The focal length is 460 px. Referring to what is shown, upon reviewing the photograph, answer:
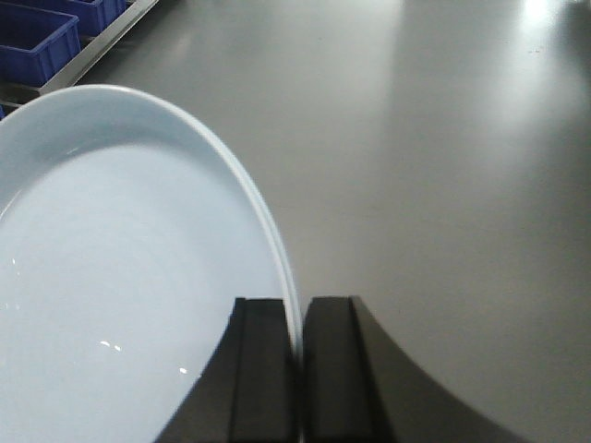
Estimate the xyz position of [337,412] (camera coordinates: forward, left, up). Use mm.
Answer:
(80, -7, -36)

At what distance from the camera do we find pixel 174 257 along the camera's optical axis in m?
0.150

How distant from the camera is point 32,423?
152mm

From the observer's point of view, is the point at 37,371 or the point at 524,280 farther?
the point at 524,280

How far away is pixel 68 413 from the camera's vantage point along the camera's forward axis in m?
0.150

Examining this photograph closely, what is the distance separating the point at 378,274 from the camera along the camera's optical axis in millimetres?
1287

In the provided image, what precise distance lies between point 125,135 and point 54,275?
5.6 cm

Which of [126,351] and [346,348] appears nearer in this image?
[346,348]

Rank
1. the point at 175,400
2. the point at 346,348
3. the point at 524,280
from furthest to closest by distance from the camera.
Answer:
the point at 524,280
the point at 175,400
the point at 346,348

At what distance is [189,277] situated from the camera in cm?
14.7

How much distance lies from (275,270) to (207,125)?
1.738 meters

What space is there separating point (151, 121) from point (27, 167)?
0.057m

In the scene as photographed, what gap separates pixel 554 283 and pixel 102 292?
1347 mm

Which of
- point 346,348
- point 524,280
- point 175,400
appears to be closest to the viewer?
point 346,348

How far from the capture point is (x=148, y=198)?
0.155 meters

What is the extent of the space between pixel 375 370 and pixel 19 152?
0.149 m

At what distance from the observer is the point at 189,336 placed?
14.3cm

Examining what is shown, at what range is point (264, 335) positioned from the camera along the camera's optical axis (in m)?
0.096

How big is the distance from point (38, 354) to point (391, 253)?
1.240m

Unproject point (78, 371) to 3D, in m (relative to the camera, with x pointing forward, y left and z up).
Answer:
(0.153, 0.072, -0.055)

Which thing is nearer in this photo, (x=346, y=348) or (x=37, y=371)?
(x=346, y=348)

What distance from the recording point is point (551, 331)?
45.48 inches

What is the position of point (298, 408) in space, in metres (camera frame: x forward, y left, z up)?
(0.087, -0.001, -0.038)
